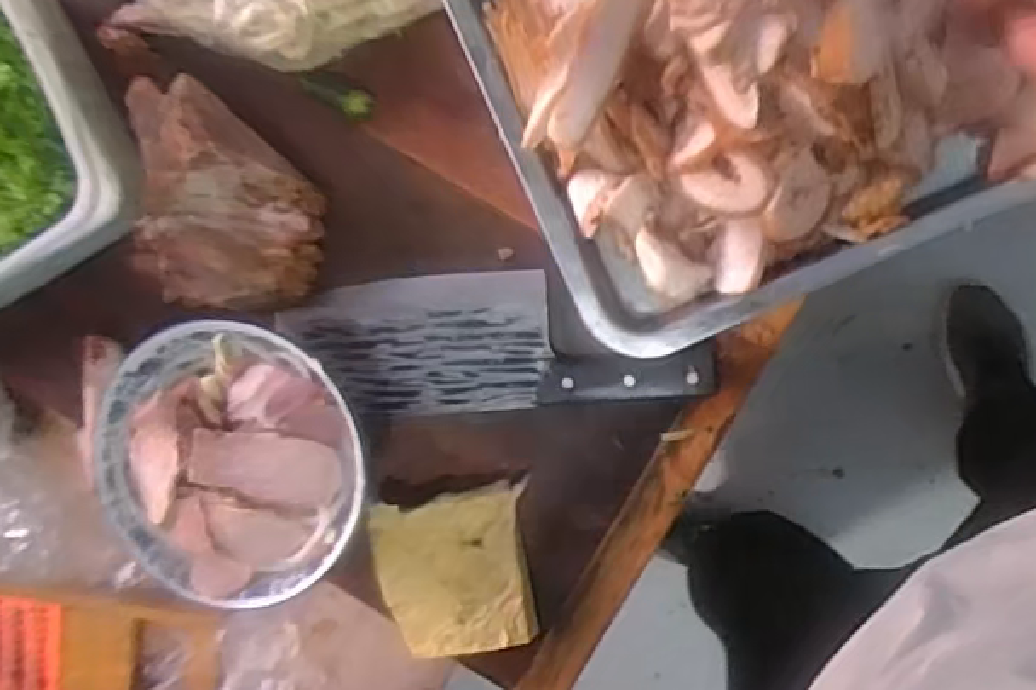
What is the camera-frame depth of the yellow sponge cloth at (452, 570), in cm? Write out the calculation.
Edges: (441, 494), (469, 655)
Real size across the line of sight ≈ 11.3 cm
Apparent size = sqrt((469 - 441)^2 + (655 - 494)^2) = 163 px
Focal length ≈ 960 px
Distance = focal length * real size / apparent size = 960 * 11.3 / 163 = 66.6 cm
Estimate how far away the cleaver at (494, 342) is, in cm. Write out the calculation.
Edges: (328, 372), (715, 347)
Real size across the line of sight ≈ 26.5 cm
Apparent size = sqrt((715 - 328)^2 + (372 - 347)^2) = 388 px
Distance = focal length * real size / apparent size = 960 * 26.5 / 388 = 65.6 cm
